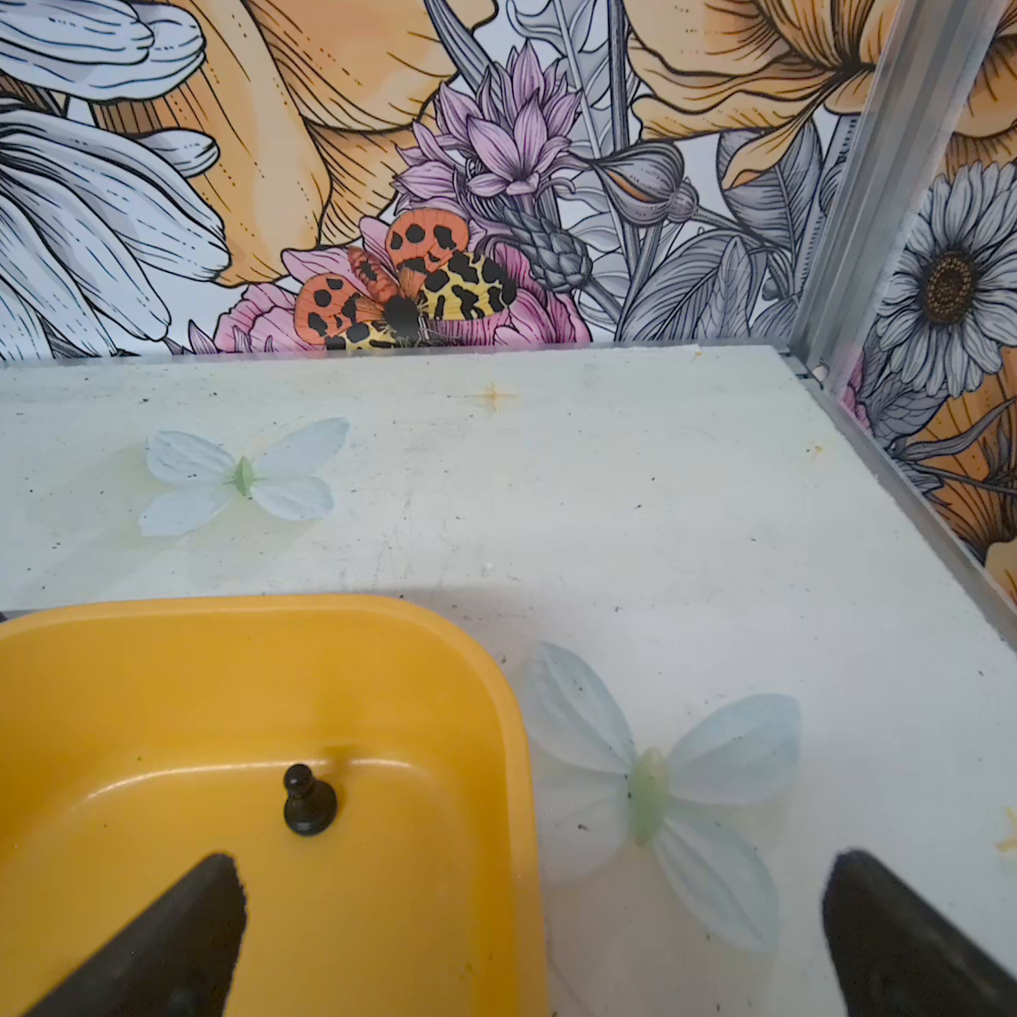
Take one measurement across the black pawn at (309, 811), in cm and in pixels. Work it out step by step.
Physical size ≈ 2.0 cm
Edge pixels: (309, 836), (311, 771)
Size in the image = √((311 - 309)² + (836 - 771)²) = 65 px
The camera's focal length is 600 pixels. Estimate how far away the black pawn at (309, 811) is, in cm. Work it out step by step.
Depth = focal length × physical size / size in the image = 600 × 2.0 / 65 = 18.5 cm
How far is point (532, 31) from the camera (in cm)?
33.0
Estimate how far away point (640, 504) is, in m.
0.303
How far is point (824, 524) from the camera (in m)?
0.298
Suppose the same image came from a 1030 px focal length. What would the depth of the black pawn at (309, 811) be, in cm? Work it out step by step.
Depth = focal length × physical size / size in the image = 1030 × 2.0 / 65 = 31.7 cm
